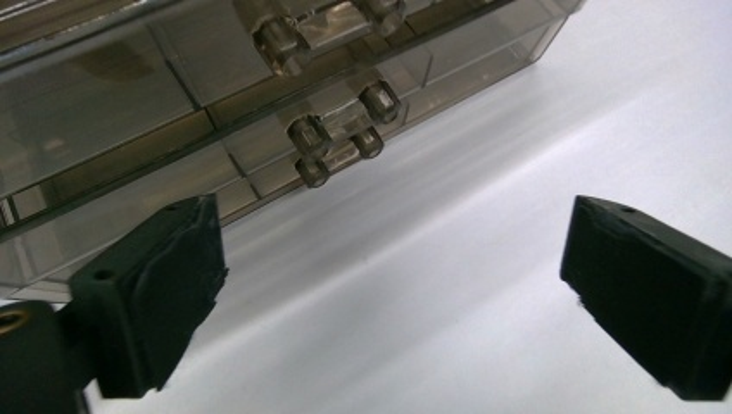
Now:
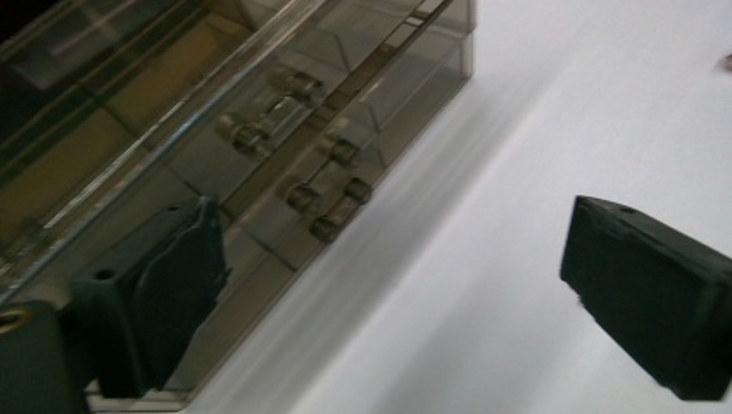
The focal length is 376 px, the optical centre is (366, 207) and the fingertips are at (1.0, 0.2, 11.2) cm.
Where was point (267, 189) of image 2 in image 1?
[272, 110]
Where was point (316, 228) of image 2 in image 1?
[302, 164]
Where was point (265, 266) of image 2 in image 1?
[232, 186]
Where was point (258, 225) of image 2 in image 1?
[243, 147]
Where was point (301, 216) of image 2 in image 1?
[295, 151]
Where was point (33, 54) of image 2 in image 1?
out of view
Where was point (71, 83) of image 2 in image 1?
out of view
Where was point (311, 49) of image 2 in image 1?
out of view
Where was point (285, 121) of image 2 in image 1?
[337, 37]
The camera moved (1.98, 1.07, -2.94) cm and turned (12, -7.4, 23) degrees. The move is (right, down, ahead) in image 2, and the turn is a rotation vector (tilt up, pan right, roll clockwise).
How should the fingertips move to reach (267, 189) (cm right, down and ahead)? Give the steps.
In image 1: (272, 110)
Lens distortion: small
Without the rotation = (272, 110) rotated by (-12, 7.4, -23) degrees = (309, 223)
Parallax in x = 309 - 267 = 42 px
Pixels from centre = 309 - 366 = -57 px
Depth = (focal length × move right - pixels from centre × move ahead) / parallax = (376 × 1.98 - (-57) × (-2.94)) / 42 = (744.48 - 167.58) / 42 = 576.9 / 42 = 13.7 cm
Right of the camera = (x - centre x) × depth / focal length = (267 - 366) × 13.7 / 376 = -3.6 cm
Down from the camera = (y - centre y) × depth / focal length = (189 - 207) × 13.7 / 376 = -0.7 cm
Offset = (right, down, depth) - fingertips = (-3.6, -0.7, 13.7) - (1.0, 0.2, 11.2) = (-4.6, -0.9, 2.5) cm
Is that point where the fingertips would close? no
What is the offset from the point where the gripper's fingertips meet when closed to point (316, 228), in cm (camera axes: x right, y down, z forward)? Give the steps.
In image 1: (302, 164)
Lens distortion: small
Without the rotation = (302, 164) rotated by (-12, 7.4, -23) degrees = (354, 260)
Parallax in x = 354 - 316 = 38 px
Pixels from centre = 354 - 366 = -12 px
Depth = (focal length × move right - pixels from centre × move ahead) / parallax = (376 × 1.98 - (-12) × (-2.94)) / 38 = (744.48 - 35.28) / 38 = 709.2 / 38 = 18.7 cm
Right of the camera = (x - centre x) × depth / focal length = (316 - 366) × 18.7 / 376 = -2.5 cm
Down from the camera = (y - centre y) × depth / focal length = (228 - 207) × 18.7 / 376 = 1.0 cm
Offset = (right, down, depth) - fingertips = (-2.5, 1.0, 18.7) - (1.0, 0.2, 11.2) = (-3.5, 0.8, 7.5) cm
Is that point where the fingertips would close? no
